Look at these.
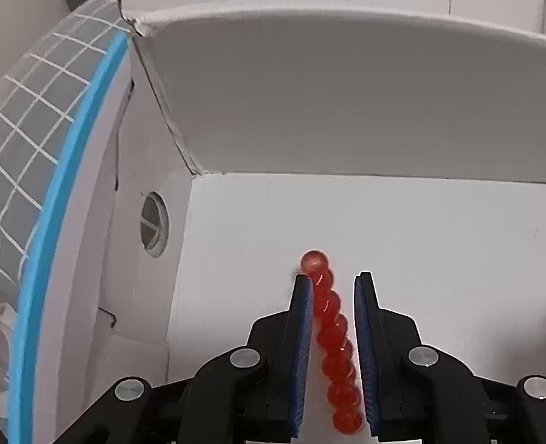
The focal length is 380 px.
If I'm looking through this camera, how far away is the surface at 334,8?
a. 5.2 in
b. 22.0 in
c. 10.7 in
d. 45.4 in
a
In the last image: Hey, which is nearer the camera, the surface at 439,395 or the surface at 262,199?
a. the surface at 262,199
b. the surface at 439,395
b
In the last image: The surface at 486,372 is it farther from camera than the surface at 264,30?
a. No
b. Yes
b
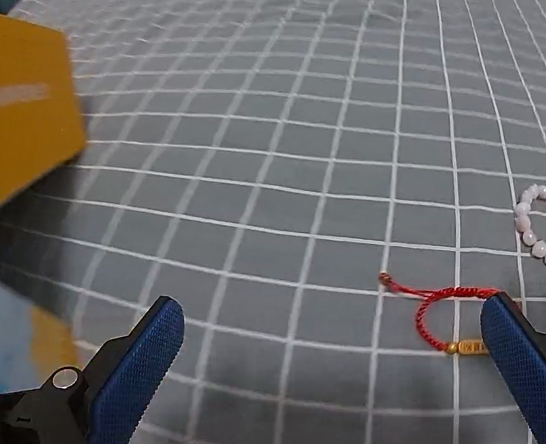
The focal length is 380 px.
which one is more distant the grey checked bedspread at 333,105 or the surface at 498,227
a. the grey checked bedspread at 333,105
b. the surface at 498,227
a
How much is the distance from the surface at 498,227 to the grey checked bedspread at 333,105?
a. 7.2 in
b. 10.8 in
a
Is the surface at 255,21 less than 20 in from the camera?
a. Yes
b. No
a
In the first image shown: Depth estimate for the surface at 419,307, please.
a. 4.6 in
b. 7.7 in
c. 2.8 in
b
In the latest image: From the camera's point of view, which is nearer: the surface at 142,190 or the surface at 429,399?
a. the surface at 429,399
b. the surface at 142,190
a
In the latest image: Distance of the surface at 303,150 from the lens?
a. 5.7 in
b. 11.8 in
b
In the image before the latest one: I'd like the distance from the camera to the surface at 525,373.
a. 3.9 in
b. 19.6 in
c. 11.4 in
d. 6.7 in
d
